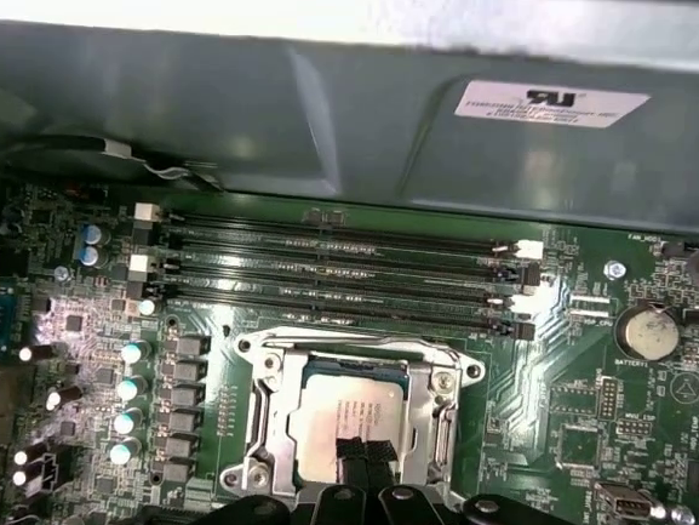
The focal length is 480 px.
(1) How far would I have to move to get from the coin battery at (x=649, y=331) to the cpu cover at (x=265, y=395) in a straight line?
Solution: Best guess: 6.0 inches.
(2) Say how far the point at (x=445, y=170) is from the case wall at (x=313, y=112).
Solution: Roughly 2.0 inches in a straight line.
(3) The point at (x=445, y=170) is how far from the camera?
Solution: Close to 5.6 inches.
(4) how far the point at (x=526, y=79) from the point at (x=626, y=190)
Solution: My estimate is 3.4 inches.
